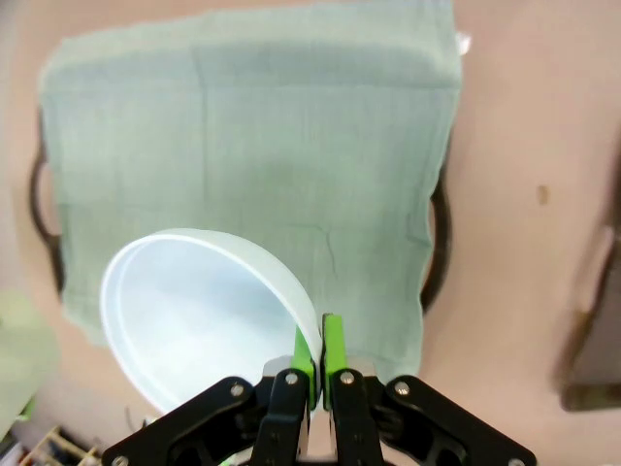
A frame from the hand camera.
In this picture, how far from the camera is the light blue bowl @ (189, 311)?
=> 17.4 cm
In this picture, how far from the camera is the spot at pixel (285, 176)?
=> 26.8 cm
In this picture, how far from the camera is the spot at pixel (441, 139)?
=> 21.8 cm
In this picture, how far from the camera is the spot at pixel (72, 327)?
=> 39.8 cm
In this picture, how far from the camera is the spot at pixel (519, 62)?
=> 21.1 cm
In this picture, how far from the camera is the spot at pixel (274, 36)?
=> 21.8 cm
